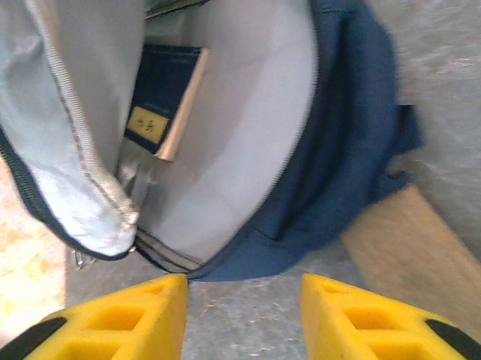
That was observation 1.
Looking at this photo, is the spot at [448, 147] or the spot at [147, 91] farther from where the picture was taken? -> the spot at [147, 91]
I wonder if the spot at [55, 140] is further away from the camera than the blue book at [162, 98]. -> no
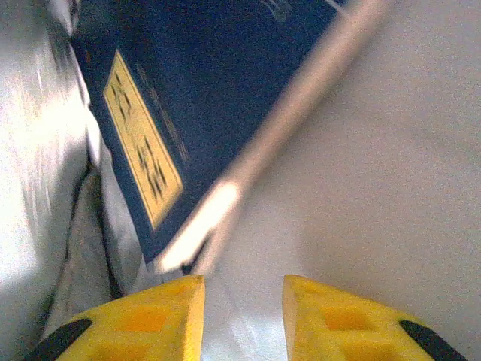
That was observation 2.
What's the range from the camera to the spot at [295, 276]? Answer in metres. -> 0.087 metres
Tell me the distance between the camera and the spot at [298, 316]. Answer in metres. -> 0.070 metres
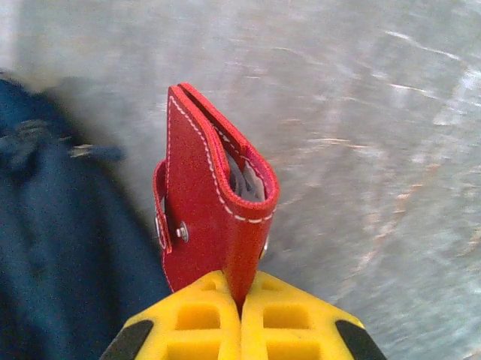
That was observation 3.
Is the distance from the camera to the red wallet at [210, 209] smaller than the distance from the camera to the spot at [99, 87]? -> yes
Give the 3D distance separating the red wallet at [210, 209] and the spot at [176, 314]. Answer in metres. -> 0.030 metres
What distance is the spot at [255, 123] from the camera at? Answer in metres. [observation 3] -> 0.158 metres
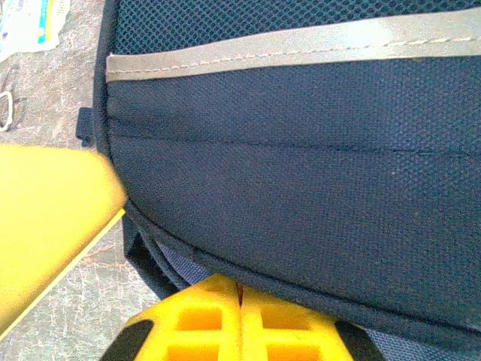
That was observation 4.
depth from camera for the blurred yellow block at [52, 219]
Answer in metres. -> 0.058 metres
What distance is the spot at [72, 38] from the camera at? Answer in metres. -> 0.321 metres
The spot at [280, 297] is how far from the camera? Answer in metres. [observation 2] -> 0.107 metres
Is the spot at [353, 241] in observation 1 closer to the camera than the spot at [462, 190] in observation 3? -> no
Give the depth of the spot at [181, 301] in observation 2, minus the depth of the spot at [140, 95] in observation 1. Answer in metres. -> -0.282 metres
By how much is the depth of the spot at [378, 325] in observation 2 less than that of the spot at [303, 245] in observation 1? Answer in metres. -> 0.133 metres
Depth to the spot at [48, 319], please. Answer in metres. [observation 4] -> 0.264 metres
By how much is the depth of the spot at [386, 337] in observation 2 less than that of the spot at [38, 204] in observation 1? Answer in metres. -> 0.113 metres
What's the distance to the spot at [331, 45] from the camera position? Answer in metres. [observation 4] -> 0.068 metres
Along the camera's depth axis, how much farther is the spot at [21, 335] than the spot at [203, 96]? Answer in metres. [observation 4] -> 0.195 metres
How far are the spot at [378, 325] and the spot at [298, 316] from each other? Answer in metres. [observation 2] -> 0.018 metres
